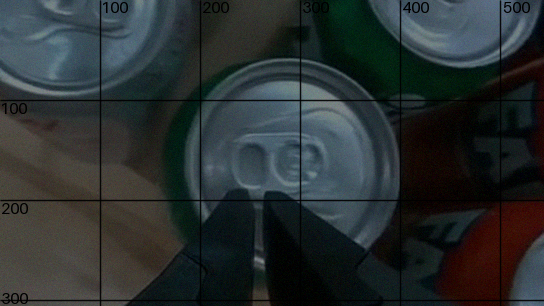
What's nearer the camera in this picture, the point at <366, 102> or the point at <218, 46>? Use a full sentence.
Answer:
In the depth comparison of the point at <366, 102> and the point at <218, 46>, the closer one is the point at <366, 102>.
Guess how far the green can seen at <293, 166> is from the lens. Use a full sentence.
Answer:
The green can seen at <293, 166> is at a depth of 13.0 centimeters.
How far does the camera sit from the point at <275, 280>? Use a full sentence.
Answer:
The z-distance from the camera to the point at <275, 280> is 9.3 centimeters.
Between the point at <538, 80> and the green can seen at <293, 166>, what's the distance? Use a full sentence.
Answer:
The point at <538, 80> and the green can seen at <293, 166> are 9.7 centimeters apart.
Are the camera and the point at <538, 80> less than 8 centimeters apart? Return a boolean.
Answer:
False
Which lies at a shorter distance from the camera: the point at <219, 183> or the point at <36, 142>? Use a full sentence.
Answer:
Of the point at <219, 183> and the point at <36, 142>, the lower depth value goes to the point at <219, 183>.
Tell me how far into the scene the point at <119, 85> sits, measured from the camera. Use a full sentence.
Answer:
Along the camera's viewing axis, the point at <119, 85> is 12.2 centimeters out.
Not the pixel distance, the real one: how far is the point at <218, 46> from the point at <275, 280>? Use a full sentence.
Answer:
The distance from the point at <218, 46> to the point at <275, 280> is 18.0 centimeters.
